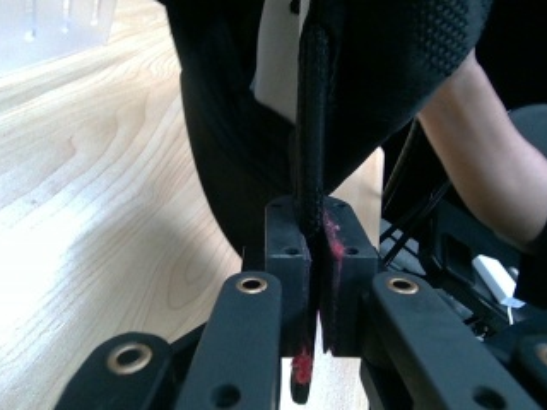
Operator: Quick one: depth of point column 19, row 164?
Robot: Approximately 233 millimeters
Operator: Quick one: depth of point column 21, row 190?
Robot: Approximately 221 millimeters
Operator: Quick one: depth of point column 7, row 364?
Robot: Approximately 163 millimeters
